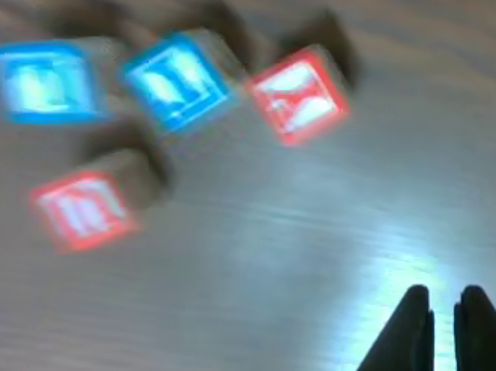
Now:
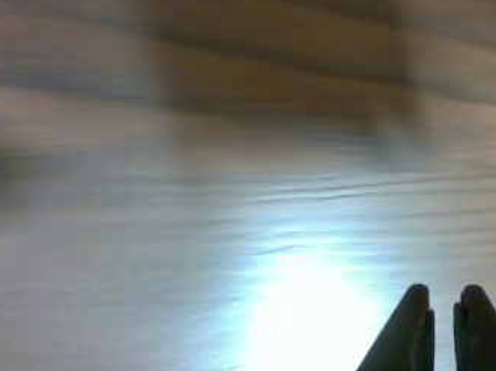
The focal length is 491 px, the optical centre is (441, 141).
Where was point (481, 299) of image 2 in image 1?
on the gripper
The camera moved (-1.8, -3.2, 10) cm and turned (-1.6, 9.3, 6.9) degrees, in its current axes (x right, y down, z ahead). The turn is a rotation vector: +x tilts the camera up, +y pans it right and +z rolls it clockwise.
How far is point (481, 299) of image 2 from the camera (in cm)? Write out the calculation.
Same point in image 1: it moves with the camera, so can't triangulate
Depth by eye ≈ 8.7 cm
